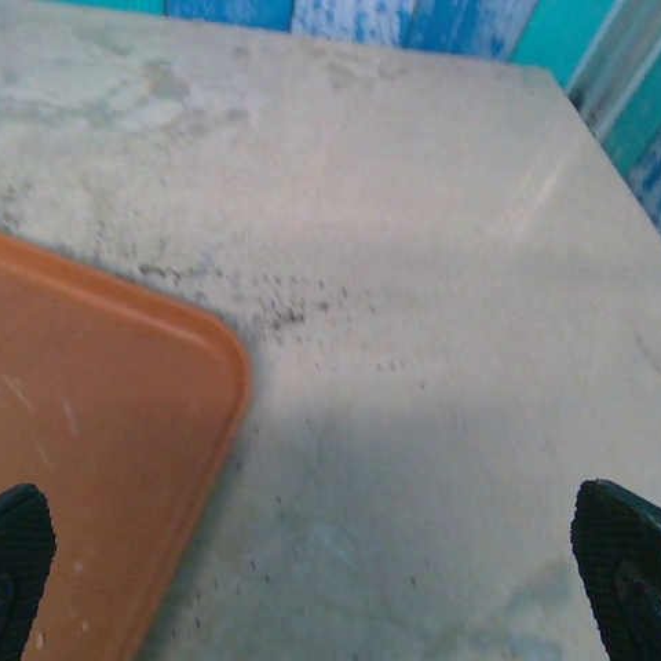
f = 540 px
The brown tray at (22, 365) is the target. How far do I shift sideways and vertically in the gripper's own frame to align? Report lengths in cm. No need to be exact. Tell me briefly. Move 11 centimetres left and 3 centimetres down.
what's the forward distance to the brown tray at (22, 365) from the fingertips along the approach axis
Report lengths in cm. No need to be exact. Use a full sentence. The fingertips would draw level with the brown tray after a forward move of 10 centimetres.
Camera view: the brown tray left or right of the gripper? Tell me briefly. The brown tray lies to the gripper's left.
